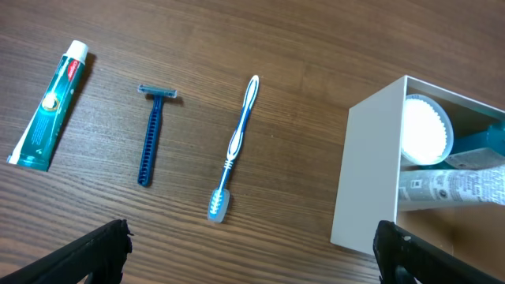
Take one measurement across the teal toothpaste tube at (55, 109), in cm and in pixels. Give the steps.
Actual size ≈ 13.7 cm
Endpoints: (26, 165), (87, 51)
Size in the image = √((87 - 26)² + (165 - 51)²) = 129 px
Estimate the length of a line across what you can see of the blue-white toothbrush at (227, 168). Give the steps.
Actual size ≈ 18.1 cm
Endpoints: (214, 222), (251, 79)
Size in the image = √((251 - 214)² + (222 - 79)²) = 148 px
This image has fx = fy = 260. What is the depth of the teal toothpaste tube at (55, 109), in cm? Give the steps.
Distance from the camera = focal length × actual size / size in the image = 260 × 13.7 / 129 = 27.6 cm
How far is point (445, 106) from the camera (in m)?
0.29
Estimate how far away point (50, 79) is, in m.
0.28
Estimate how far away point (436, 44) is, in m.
0.43
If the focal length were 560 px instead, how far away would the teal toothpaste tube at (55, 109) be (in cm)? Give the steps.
Distance from the camera = focal length × actual size / size in the image = 560 × 13.7 / 129 = 59.5 cm
